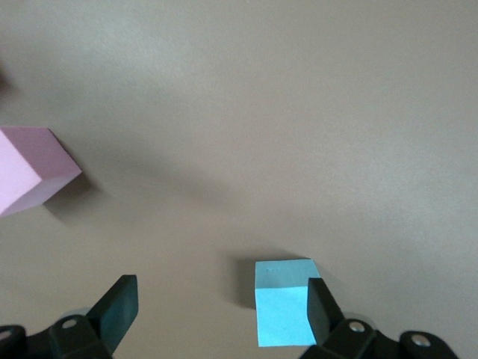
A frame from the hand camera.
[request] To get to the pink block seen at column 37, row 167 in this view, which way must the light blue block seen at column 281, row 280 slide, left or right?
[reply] left
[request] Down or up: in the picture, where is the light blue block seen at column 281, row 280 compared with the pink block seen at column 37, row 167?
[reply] down
